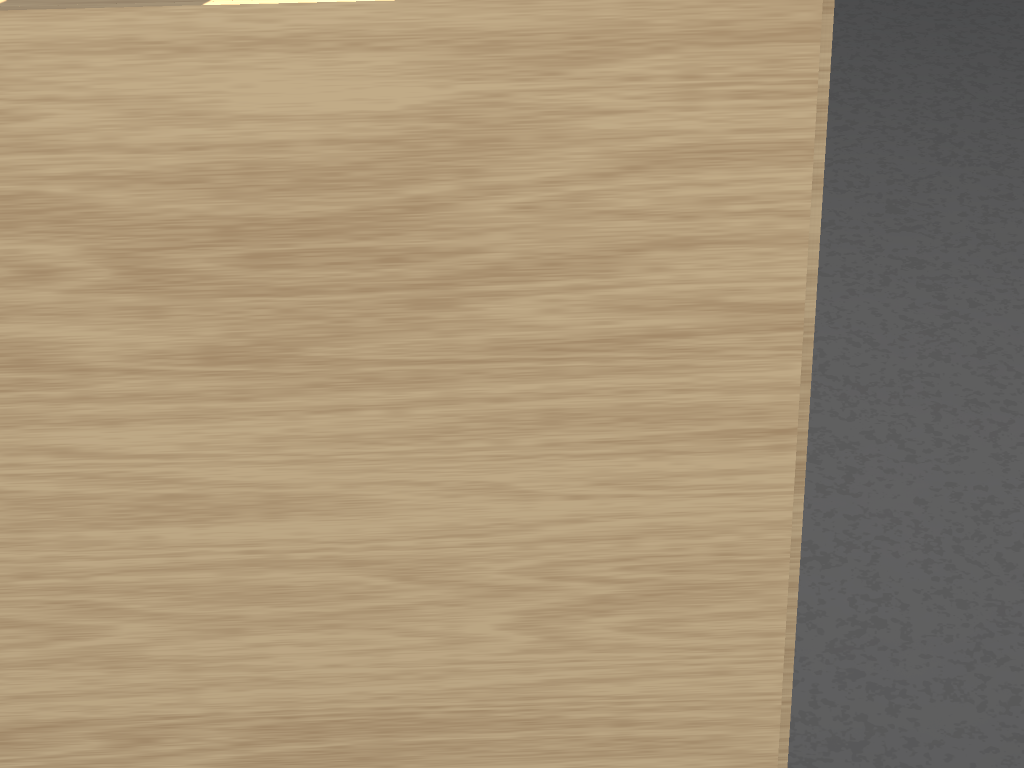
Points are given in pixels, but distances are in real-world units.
How far do you reckon pixel (479, 317) is from pixel (909, 186)? Answer: I'd say 121 centimeters.
What's the additional depth of pixel (909, 186) compared with pixel (603, 229)? Answer: That's about 116 centimeters.
Give me the range from the camera to pixel (977, 508). Answer: Estimated at 182 centimeters.
Find the depth of pixel (443, 751). Answer: It's about 125 centimeters away.
Depth of pixel (172, 494) from the viewer? Answer: I'd say 116 centimeters.
